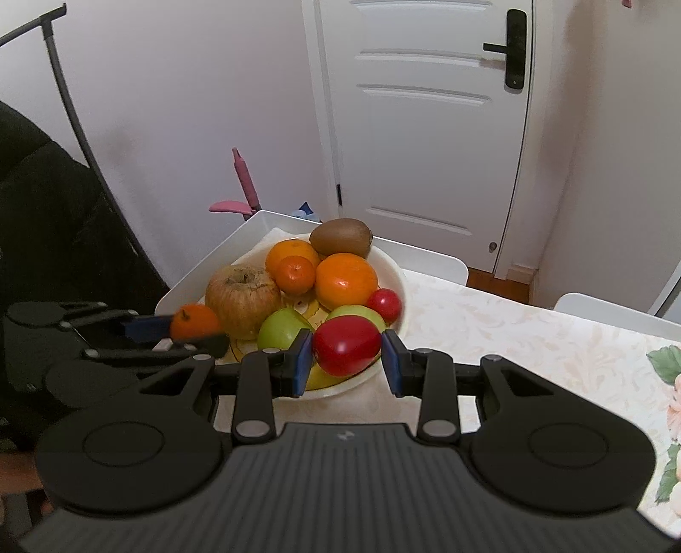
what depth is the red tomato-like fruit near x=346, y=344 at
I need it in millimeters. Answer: 130
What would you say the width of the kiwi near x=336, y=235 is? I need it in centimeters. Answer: 3.5
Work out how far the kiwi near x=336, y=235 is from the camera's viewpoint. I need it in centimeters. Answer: 31.0
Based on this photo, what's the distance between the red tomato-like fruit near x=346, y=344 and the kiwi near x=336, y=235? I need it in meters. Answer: 0.190
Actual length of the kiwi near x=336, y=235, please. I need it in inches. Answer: 2.5
